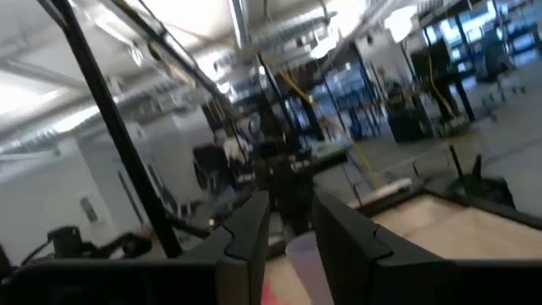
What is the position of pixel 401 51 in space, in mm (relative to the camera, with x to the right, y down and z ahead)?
(2219, -1729, 4549)

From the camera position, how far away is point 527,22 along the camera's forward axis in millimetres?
4074

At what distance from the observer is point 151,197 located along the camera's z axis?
764mm

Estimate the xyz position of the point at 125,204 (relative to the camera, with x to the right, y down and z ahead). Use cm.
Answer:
(-265.7, 92.3, 506.6)

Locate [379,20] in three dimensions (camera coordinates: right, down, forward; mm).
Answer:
(1871, -2261, 4594)

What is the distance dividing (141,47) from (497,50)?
530.6 cm

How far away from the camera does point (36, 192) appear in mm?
4460

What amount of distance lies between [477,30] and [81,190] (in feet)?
23.057

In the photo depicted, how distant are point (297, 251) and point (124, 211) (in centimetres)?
533.5

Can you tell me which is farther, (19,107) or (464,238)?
(19,107)

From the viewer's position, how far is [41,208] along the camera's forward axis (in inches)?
175.93

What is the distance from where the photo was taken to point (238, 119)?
193.35 inches

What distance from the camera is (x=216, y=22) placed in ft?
12.129

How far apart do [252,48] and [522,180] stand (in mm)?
3934

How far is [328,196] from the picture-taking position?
10.0cm

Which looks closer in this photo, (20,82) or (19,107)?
(20,82)

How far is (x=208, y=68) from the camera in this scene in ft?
14.927

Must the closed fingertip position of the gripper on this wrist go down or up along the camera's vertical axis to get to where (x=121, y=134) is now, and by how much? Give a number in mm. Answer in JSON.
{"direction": "up", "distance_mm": 75}

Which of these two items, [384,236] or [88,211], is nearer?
[384,236]

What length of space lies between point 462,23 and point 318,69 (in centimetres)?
232.0

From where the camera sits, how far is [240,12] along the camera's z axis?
3.561 m

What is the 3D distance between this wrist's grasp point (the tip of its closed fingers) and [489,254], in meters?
0.445

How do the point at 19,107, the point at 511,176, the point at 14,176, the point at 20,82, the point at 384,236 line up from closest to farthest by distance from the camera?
the point at 384,236 → the point at 511,176 → the point at 20,82 → the point at 19,107 → the point at 14,176

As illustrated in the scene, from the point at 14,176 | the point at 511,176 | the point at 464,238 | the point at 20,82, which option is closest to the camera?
the point at 464,238

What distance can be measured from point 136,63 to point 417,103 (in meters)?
4.509

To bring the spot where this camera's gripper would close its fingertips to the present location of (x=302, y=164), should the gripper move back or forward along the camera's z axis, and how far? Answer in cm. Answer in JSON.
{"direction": "forward", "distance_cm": 53.4}

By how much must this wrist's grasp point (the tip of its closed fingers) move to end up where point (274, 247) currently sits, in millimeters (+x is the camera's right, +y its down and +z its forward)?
(7, 259, 709)
